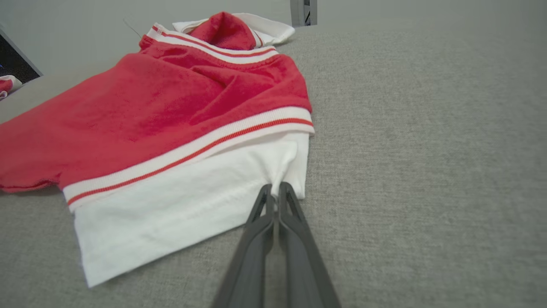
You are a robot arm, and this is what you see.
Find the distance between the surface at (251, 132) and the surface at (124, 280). 10.1 centimeters.
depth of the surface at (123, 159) 13.7 centimeters.
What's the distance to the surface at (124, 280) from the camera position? 10.1 centimeters.
